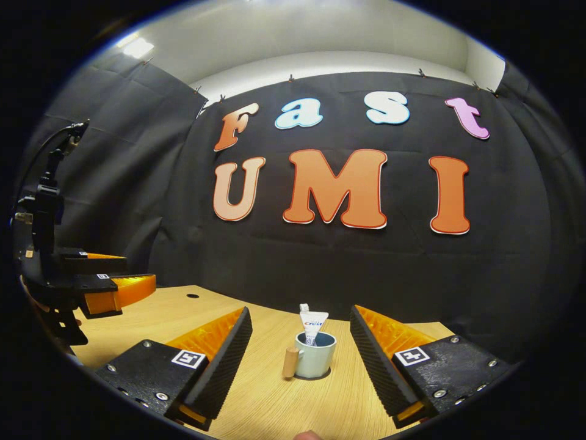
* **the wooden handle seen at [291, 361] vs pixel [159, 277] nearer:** The wooden handle seen at [291, 361].
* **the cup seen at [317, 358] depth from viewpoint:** 237 millimetres.
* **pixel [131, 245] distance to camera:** 784 millimetres.
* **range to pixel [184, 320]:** 397 millimetres.
